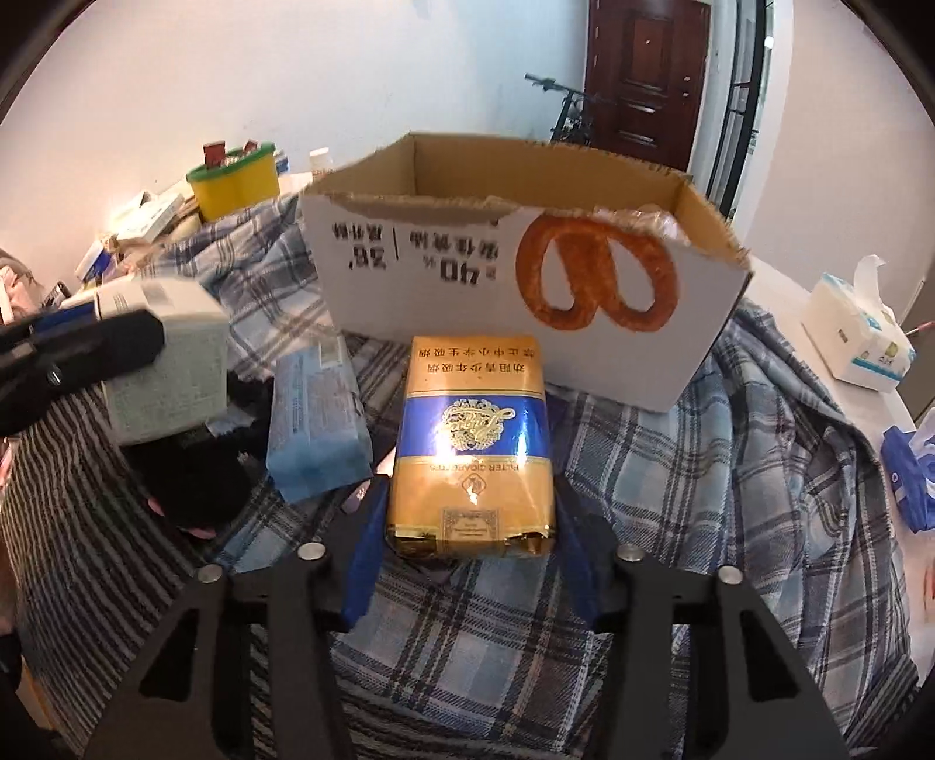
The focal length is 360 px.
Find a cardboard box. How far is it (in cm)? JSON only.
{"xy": [433, 235], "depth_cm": 14.4}
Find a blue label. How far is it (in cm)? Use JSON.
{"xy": [485, 425], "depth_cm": 11.6}
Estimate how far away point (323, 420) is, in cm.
13.4
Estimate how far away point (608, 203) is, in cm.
21.1
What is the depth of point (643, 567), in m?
0.068
